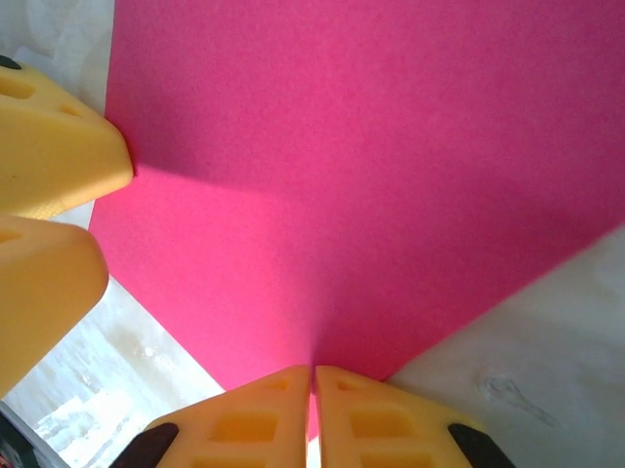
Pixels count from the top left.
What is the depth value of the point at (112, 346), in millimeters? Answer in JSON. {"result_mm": 153}
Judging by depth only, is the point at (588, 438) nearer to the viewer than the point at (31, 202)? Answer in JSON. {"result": true}
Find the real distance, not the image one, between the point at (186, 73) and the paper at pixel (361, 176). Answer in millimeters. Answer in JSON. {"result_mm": 45}
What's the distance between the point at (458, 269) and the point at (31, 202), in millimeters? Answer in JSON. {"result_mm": 88}
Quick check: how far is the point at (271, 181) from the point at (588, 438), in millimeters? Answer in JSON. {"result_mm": 71}
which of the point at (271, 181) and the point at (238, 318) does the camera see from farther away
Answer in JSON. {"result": "point at (238, 318)"}
